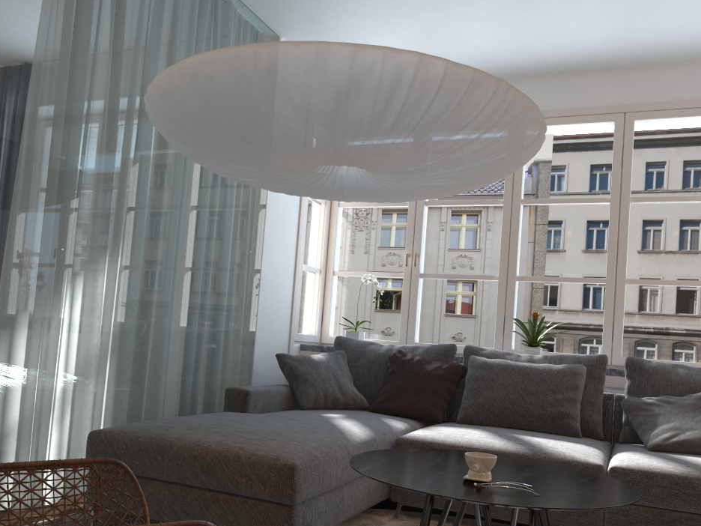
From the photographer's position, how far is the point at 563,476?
78.8 inches

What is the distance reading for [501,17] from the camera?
156 inches

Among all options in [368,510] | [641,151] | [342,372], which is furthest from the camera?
[641,151]

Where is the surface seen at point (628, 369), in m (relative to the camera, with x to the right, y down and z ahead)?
(1.54, 0.59, 3.64)

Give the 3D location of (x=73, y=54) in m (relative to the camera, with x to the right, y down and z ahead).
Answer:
(-1.16, -0.87, 2.83)

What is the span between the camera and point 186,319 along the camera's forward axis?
139 inches

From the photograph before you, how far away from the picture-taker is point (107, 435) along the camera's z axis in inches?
102

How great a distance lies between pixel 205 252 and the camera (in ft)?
12.1

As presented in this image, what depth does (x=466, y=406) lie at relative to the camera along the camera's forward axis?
3658 millimetres

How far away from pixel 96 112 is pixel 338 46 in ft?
5.09

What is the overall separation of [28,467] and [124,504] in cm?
87

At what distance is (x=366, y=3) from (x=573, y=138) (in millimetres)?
59282

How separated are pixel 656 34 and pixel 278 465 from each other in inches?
134

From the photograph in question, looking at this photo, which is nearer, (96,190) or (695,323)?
(96,190)

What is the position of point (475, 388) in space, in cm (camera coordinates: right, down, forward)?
(71, 71, 370)

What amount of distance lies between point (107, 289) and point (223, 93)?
139 centimetres

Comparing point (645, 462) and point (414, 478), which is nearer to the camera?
point (414, 478)

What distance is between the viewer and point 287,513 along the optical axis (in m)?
2.26

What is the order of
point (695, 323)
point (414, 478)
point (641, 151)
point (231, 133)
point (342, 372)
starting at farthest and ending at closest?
point (641, 151) → point (695, 323) → point (342, 372) → point (231, 133) → point (414, 478)

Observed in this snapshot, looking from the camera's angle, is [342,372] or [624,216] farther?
[624,216]

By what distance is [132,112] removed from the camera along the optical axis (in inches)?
124

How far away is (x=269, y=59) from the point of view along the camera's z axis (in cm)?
187

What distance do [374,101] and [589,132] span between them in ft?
93.7
